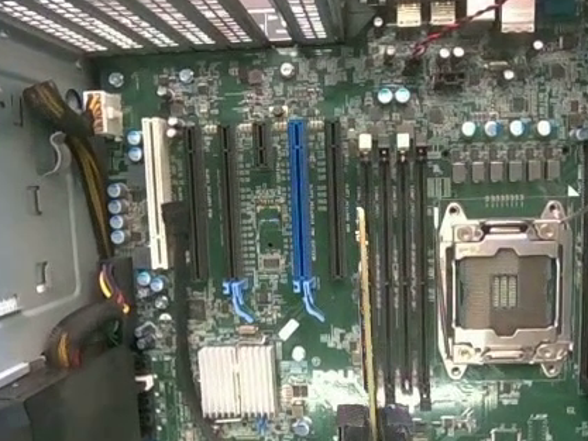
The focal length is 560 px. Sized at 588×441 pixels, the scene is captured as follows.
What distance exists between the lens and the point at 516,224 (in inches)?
11.96

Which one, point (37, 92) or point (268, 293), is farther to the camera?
point (268, 293)

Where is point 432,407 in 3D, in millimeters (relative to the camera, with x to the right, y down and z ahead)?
(83, 113, 321)

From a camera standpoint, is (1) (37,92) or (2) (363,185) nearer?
(1) (37,92)

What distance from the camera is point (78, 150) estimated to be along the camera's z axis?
0.32m

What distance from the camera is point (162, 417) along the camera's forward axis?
0.35 m

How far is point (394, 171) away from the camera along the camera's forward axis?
31.4 cm

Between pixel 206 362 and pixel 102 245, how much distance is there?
0.09 m

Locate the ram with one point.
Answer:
(364,317)

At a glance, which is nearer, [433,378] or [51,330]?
[51,330]

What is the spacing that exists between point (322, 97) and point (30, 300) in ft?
0.61

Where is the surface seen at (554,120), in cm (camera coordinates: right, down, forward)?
(14.6, -5.6, 30.1)

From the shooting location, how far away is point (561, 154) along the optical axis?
0.30 m

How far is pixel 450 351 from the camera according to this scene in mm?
315

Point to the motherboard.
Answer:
(265, 226)

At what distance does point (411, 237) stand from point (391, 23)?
0.395 feet

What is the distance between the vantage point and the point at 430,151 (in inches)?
12.32

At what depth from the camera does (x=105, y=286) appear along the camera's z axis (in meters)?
0.31

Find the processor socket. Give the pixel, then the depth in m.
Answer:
(504, 288), 0.308 m

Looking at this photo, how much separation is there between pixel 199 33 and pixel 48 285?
0.495ft
